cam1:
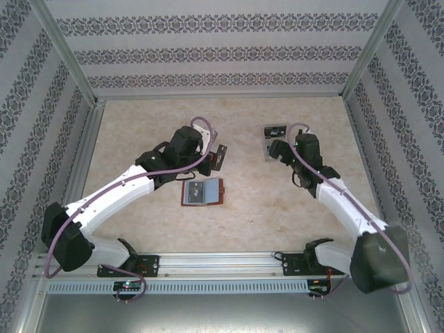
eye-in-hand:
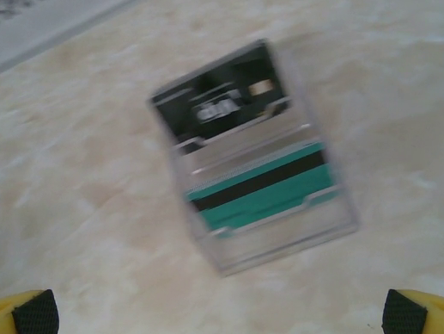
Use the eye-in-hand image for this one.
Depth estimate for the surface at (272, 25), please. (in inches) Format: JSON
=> {"result_in": 13.1}
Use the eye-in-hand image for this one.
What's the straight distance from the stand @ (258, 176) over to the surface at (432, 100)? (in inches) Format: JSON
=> {"result_in": 5.7}
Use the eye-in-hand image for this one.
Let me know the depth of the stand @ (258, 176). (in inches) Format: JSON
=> {"result_in": 8.5}
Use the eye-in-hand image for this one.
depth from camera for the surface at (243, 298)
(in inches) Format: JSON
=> {"result_in": 9.3}
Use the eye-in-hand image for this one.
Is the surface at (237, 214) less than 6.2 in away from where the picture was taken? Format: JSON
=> {"result": false}
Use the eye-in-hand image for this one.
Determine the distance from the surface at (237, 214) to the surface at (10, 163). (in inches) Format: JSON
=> {"result_in": 11.9}
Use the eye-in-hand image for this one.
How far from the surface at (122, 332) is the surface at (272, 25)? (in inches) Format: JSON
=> {"result_in": 11.9}
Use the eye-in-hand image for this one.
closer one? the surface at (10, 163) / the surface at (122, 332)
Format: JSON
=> {"result": "surface at (122, 332)"}
